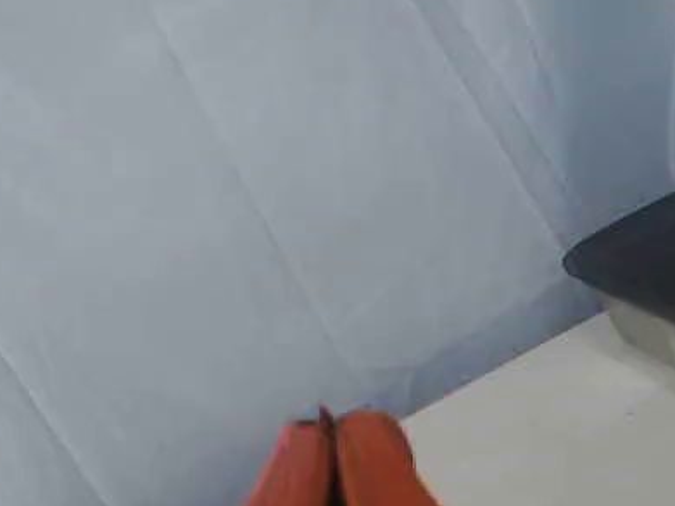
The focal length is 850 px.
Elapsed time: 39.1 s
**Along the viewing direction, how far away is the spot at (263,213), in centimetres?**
72

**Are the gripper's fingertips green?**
No, they're orange-red.

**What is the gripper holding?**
Nothing that can be seen.

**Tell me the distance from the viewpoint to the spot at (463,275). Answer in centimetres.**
75

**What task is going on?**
No clear task is visible; the gripper is just near a mostly empty white surface.

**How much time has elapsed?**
39.1 s

